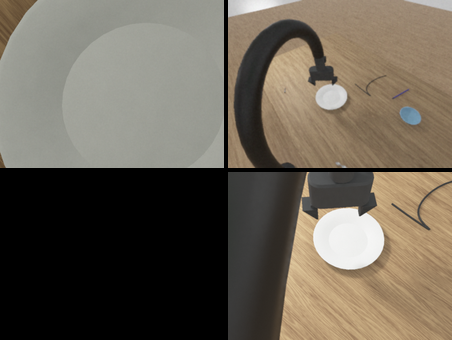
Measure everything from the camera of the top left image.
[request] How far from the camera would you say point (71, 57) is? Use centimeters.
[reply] 20.0 centimeters
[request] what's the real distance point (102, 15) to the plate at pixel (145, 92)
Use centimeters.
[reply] 5.3 centimeters
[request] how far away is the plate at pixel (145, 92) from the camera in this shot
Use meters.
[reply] 0.210 meters
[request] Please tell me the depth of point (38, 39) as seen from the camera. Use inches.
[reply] 7.3 inches
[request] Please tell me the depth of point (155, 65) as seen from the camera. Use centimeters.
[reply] 20.7 centimeters
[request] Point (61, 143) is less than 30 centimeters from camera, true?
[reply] Yes
